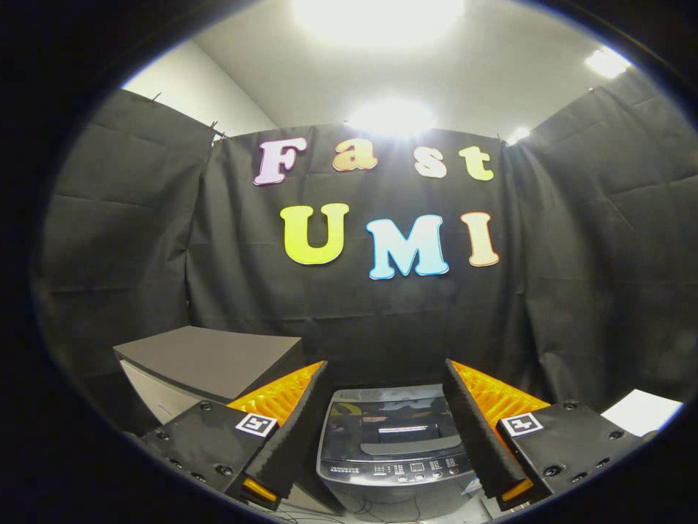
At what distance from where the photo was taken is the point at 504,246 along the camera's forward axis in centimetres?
84.5

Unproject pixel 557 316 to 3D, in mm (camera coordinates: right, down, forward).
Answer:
(822, 247, 661)

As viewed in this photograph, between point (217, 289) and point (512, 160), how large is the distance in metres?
1.57

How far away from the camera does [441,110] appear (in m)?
1.59

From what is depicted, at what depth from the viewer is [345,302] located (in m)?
0.89

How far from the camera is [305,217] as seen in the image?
3.185 ft

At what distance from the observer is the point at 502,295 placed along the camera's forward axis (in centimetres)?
81.0

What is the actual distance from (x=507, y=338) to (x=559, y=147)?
104.9 cm

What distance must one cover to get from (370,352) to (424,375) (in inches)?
9.67

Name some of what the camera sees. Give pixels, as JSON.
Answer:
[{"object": "washing machine", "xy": [397, 444]}, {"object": "grey-topped box", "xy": [208, 360]}, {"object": "white sheet", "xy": [640, 411]}]

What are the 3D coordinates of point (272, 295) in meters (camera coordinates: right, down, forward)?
(-0.310, 0.149, 0.911)

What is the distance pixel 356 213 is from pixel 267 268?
440 millimetres

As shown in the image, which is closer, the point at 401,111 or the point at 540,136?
the point at 540,136

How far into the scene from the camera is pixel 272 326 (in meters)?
0.89

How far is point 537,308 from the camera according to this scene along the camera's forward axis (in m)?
0.75

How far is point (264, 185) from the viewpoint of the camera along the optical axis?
99.9cm

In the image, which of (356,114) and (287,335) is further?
(356,114)
